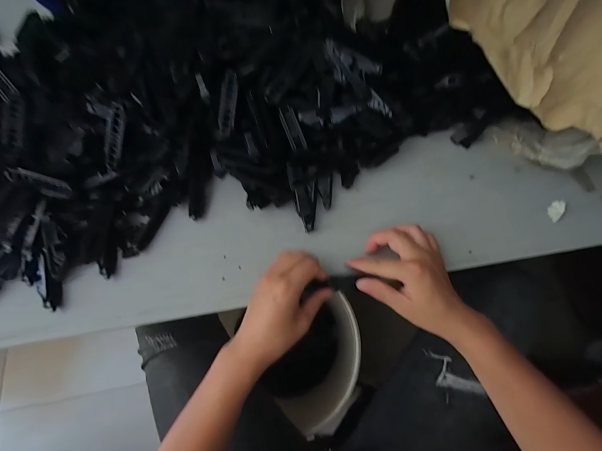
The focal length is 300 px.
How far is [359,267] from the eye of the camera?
0.338m

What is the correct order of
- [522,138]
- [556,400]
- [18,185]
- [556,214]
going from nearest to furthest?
[556,400]
[18,185]
[556,214]
[522,138]

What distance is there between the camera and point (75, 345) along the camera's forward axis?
0.960 metres

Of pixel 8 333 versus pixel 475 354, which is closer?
pixel 475 354

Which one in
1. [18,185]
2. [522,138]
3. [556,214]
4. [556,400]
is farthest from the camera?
[522,138]

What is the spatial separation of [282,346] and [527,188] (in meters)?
0.374

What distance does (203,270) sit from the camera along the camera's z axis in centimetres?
36.9

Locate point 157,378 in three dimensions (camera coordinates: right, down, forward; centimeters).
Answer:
(-21.4, 22.9, 44.1)

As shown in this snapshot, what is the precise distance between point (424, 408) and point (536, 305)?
0.640 ft

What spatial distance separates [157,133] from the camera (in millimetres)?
365

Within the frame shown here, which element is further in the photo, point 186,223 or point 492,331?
point 186,223

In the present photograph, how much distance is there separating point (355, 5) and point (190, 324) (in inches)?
20.34

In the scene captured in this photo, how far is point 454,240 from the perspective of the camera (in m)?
0.374

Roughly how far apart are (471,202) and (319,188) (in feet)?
0.664

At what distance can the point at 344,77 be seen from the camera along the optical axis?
37.5cm

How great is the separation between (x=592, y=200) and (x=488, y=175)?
0.429 ft

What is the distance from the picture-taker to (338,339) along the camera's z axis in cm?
81.4

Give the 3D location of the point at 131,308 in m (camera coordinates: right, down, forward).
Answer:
(-0.206, 0.102, 0.361)

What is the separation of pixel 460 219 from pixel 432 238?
2.59 inches

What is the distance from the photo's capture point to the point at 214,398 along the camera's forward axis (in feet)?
0.918

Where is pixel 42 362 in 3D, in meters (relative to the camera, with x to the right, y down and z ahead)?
(-0.789, 0.418, 0.905)

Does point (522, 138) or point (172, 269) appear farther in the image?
point (522, 138)

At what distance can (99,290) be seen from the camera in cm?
36.0
